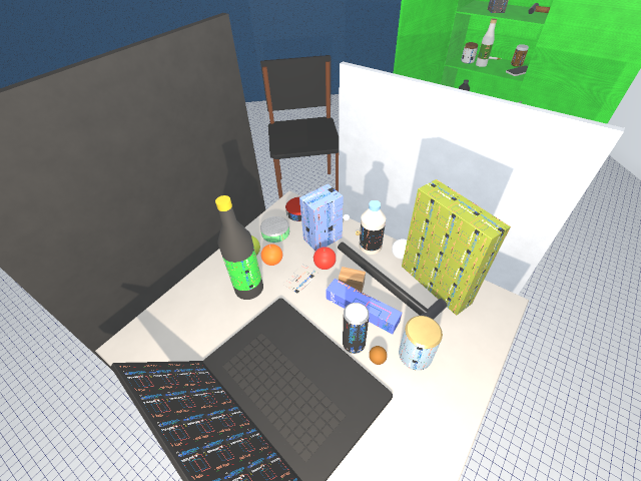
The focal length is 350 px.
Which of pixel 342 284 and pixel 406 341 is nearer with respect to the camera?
pixel 406 341

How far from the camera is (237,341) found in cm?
81.9

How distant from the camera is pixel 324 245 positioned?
101.6 cm

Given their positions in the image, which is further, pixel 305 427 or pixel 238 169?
pixel 238 169

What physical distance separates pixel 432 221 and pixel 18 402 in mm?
1978

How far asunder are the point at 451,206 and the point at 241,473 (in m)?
0.611

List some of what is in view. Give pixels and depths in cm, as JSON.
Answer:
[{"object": "hammer", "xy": [393, 286], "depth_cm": 89.6}, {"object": "ball", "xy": [378, 355], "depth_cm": 75.8}, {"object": "box", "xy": [322, 216], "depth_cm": 93.4}]

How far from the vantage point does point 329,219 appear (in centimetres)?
96.1

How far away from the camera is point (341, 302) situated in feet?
2.862

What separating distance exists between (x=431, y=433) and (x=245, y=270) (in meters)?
0.515

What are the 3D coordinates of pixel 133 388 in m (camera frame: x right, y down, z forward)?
(-0.305, 0.241, 0.577)

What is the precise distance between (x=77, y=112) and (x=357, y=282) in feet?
2.344

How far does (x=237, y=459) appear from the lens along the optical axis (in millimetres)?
576

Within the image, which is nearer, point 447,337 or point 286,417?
point 286,417

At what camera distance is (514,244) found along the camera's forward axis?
1.185 meters

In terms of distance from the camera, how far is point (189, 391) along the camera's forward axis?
2.168ft

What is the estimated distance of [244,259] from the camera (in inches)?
31.68

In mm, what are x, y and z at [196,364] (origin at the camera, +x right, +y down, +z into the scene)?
(-266, 266, 762)
